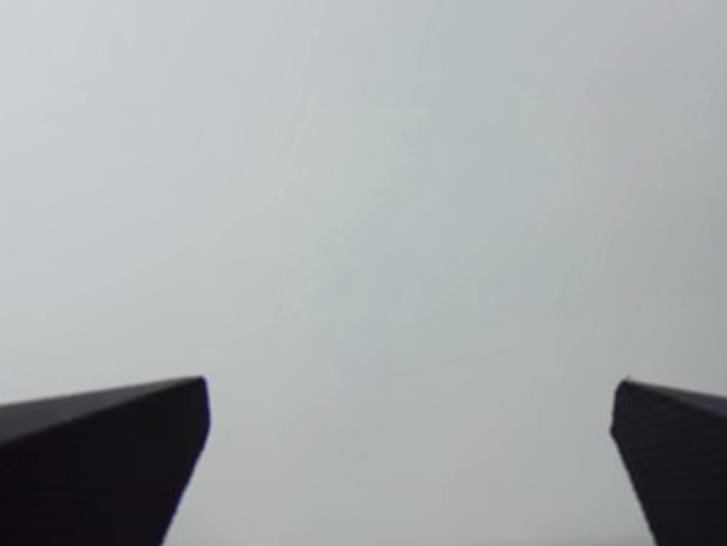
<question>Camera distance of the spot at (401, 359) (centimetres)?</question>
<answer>Close to 47.4 centimetres.</answer>
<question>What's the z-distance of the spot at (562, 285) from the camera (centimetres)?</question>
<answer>It's about 41.6 centimetres away.</answer>
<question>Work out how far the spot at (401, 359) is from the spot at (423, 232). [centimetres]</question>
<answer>It's about 10.3 centimetres.</answer>
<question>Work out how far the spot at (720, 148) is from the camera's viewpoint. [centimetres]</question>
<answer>The depth is 34.6 centimetres.</answer>
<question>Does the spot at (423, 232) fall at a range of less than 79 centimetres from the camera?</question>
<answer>Yes</answer>
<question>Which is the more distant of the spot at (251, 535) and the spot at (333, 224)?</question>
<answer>The spot at (251, 535), it's more distant.</answer>
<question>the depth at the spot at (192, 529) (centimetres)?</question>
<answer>The depth is 66.2 centimetres.</answer>
